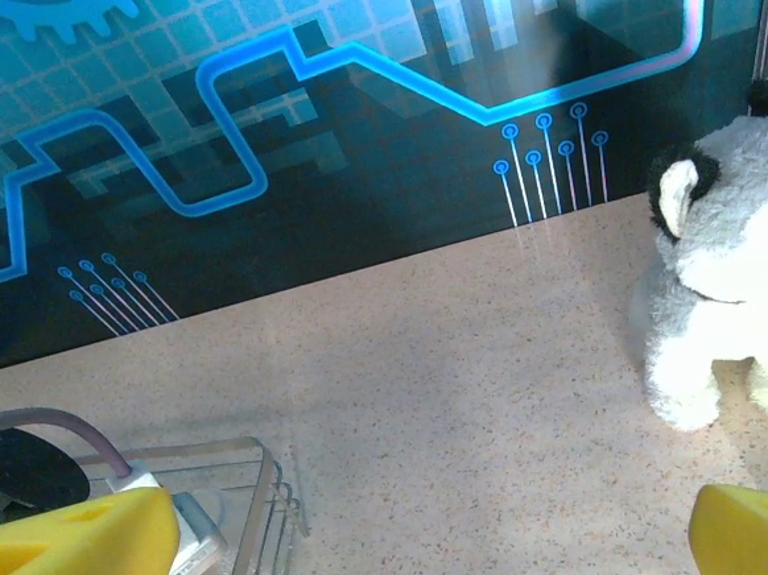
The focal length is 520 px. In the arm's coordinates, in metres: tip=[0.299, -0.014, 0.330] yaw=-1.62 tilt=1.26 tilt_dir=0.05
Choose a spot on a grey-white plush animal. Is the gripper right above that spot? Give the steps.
Grey-white plush animal: at (746, 303)
Going straight down, the gripper lands: below the image
Offset right in the image ≈ 0.154 m
Offset up in the image ≈ 0.202 m
Image right, in the arm's axes = (cos(yaw), sin(yaw)) = (cos(-1.62), sin(-1.62)) = (-0.049, -0.999)
Image up, in the arm's axes = (-sin(yaw), cos(yaw)) = (0.999, -0.049)
Move = offset right · image right + offset up · image up = 0.154 · (-0.049, -0.999) + 0.202 · (0.999, -0.049) = (0.194, -0.164) m
Goal = tip + move = (0.299, -0.014) + (0.194, -0.164) = (0.493, -0.178) m
Length of the move = √(0.194² + (-0.164)²) = 0.254 m
Lined up (within 0.02 m)? 0.254 ≥ 0.02, so no
